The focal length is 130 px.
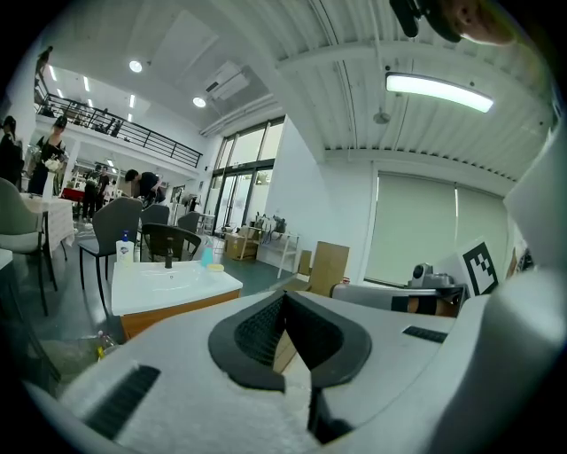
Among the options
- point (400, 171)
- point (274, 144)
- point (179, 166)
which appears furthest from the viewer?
point (179, 166)

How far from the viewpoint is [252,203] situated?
395.3 centimetres

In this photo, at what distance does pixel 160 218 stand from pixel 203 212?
156.12 inches

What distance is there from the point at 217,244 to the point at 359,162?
4.037 meters

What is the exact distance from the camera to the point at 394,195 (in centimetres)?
212.0

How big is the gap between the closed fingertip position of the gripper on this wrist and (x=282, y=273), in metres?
2.413

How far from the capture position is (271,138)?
3.953m

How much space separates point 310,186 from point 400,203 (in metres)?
1.829

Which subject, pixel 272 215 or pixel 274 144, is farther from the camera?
pixel 274 144

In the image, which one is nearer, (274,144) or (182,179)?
(274,144)

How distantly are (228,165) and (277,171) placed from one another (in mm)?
2781

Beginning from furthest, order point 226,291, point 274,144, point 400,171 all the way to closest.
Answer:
point 274,144 → point 400,171 → point 226,291

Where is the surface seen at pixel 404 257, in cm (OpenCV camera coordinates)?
(221.2, 59.2, 194.1)

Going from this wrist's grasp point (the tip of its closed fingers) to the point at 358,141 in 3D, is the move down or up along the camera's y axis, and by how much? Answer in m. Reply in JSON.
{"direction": "up", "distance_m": 1.619}

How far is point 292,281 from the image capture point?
7.647 ft

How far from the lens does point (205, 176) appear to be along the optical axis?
16.547 ft

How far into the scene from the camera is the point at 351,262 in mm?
2250

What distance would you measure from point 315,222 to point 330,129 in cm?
175.3

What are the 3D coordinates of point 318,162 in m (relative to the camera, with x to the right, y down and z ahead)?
(0.768, -1.385, 2.762)

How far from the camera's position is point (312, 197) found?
9.017 ft

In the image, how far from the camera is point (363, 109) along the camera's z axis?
4.463 feet

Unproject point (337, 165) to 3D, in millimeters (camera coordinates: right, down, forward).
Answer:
(1116, -1255, 2566)

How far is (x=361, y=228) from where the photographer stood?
2.249 m

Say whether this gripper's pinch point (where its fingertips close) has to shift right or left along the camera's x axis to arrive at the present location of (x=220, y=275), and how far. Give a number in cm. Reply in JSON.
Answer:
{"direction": "left", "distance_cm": 39.5}

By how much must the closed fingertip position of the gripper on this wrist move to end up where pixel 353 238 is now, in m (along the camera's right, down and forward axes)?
(1.275, 0.196, 2.177)

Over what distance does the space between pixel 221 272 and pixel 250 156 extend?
4510 millimetres

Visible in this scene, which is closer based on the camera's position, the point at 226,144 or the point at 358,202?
the point at 358,202
